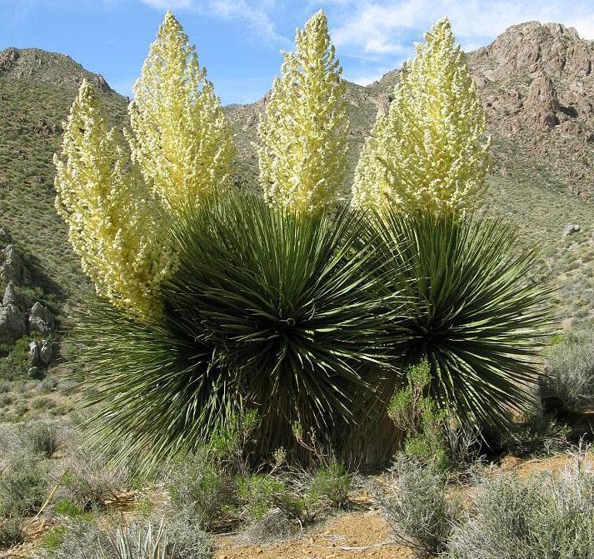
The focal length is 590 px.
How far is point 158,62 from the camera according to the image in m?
5.16

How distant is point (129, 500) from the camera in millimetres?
5066

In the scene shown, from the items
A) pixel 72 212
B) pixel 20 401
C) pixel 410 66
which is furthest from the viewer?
pixel 20 401

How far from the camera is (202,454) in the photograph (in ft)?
13.6

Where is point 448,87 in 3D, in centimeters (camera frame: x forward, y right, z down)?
(526, 134, -169)

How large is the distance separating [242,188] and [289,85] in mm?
1127

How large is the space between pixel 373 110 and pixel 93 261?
43.6 m

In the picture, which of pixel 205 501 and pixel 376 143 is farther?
pixel 376 143

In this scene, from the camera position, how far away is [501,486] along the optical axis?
268 centimetres

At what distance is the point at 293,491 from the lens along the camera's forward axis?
4459 millimetres

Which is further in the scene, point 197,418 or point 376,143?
point 376,143

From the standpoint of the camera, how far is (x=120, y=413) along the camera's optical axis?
4.77 meters

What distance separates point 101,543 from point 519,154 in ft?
153

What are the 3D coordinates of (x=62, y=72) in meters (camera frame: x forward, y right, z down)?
(49.48, -19.55, -17.32)

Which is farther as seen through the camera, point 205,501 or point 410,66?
point 410,66

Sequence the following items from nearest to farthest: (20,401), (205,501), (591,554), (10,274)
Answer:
(591,554) < (205,501) < (20,401) < (10,274)

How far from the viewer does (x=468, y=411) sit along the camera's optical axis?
187 inches

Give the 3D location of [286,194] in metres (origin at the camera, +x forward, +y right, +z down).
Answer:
(4.99, -0.09, -0.71)

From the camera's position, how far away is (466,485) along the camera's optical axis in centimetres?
423

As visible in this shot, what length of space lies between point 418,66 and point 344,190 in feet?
4.33

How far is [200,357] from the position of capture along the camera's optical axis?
15.4 ft

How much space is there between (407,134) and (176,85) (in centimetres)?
207

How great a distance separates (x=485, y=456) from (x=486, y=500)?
2020 mm
